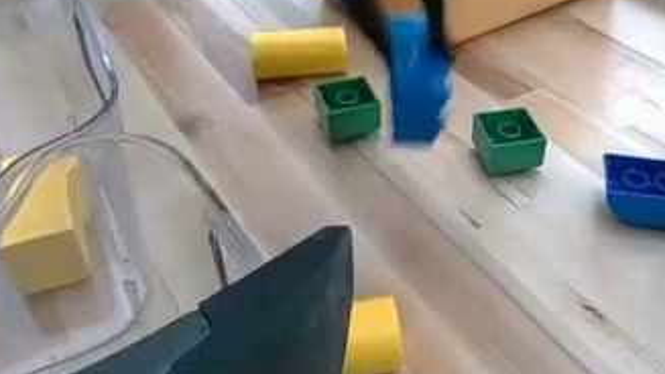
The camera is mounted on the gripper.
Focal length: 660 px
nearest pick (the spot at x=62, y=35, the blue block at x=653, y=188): blue block at x=653, y=188
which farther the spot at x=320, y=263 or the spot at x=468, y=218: spot at x=468, y=218
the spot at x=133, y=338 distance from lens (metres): 0.290
